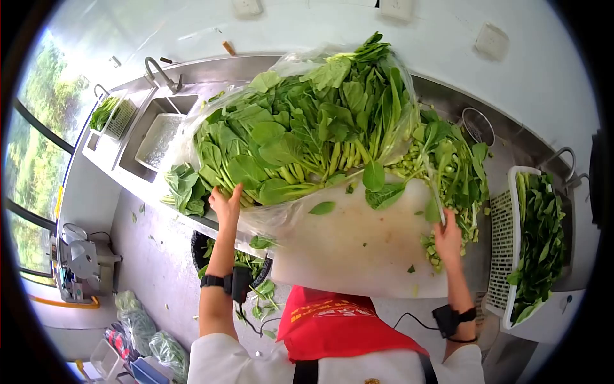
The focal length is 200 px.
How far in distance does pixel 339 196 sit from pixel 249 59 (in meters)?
0.769

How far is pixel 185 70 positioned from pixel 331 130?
1.014 meters

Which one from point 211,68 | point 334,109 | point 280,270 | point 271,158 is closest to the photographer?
point 334,109

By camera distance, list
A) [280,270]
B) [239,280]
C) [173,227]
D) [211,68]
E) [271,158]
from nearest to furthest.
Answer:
1. [239,280]
2. [271,158]
3. [280,270]
4. [211,68]
5. [173,227]

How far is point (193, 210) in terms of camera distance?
607 millimetres

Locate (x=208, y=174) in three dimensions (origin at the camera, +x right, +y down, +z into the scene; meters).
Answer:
(-0.266, -0.016, 0.493)

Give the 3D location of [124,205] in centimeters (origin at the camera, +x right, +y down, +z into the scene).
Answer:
(-244.5, 33.3, 178.7)

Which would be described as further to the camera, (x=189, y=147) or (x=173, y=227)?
(x=173, y=227)

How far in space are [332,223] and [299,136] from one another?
0.255 metres

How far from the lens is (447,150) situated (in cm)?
48.5

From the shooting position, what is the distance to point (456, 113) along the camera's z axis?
64.9 cm

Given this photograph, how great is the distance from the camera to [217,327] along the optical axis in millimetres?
245

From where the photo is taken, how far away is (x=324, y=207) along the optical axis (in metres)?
0.545

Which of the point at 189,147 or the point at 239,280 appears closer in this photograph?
the point at 239,280

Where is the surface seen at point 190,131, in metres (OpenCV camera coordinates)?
(-0.335, -0.144, 0.486)

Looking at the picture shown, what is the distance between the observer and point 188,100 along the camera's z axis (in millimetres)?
1017

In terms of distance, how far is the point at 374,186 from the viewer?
44.2 centimetres

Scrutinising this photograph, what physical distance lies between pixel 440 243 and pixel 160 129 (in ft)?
4.938

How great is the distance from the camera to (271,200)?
0.502m

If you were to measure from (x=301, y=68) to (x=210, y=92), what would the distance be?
622mm

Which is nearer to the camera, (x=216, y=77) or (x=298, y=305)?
(x=298, y=305)

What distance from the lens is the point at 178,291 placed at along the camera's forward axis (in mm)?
1297

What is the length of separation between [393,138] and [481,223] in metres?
0.476
